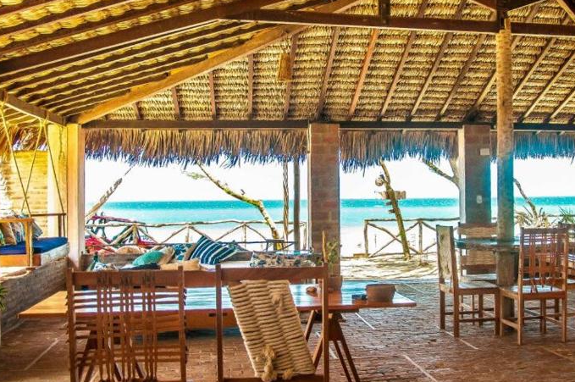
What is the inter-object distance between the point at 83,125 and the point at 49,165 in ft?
2.52

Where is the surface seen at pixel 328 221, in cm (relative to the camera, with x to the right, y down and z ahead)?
(60, 44, 970)

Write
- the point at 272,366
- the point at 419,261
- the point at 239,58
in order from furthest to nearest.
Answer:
the point at 419,261 → the point at 239,58 → the point at 272,366

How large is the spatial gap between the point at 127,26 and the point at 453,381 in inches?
162

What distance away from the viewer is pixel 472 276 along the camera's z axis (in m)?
6.99

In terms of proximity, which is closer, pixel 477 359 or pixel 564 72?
pixel 477 359

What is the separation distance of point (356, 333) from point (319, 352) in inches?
112

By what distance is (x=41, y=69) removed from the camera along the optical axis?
6.53 metres

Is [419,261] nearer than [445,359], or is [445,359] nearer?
[445,359]

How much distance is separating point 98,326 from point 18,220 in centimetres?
479

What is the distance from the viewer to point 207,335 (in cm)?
641

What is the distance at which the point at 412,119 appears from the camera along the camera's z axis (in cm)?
1023

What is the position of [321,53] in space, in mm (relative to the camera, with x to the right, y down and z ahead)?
(450, -1812, 8764)

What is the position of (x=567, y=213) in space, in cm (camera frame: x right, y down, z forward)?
(518, 43, 1200)

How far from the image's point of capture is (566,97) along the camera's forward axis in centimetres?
1007

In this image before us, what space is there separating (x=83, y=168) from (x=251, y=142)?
243cm

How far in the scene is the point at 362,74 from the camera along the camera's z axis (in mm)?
9053

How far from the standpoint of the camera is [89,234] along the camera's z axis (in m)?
11.8

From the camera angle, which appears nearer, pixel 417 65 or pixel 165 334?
pixel 165 334

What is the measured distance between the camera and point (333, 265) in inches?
339

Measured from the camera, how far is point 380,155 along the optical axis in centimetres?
1067

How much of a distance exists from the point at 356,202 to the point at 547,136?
27.2m

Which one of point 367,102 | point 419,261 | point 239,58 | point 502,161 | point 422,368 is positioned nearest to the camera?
point 422,368
